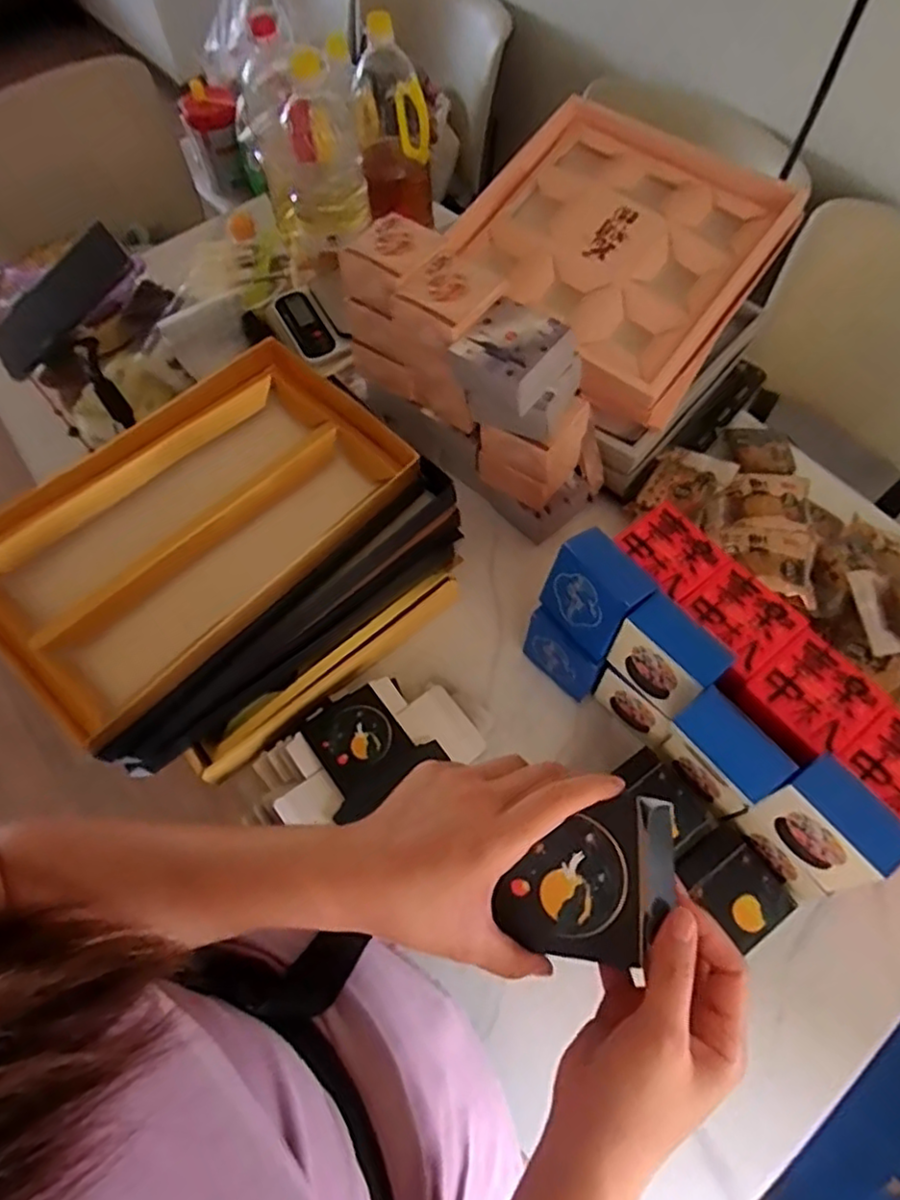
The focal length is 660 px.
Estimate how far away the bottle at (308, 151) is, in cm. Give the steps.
Opposite edges: (289, 56), (340, 249)
Real span: about 27.7 cm
Span in pixels = sqrt((340 - 289)^2 + (249 - 56)^2) = 200 px
Depth = focal length * real span / span in pixels = 660 * 27.7 / 200 = 91.4 cm
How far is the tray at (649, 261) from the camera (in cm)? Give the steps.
Opposite edges: (771, 177), (607, 416)
Real span: about 35.7 cm
Span in pixels = sqrt((771 - 607)^2 + (416 - 177)^2) = 290 px
Depth = focal length * real span / span in pixels = 660 * 35.7 / 290 = 81.2 cm
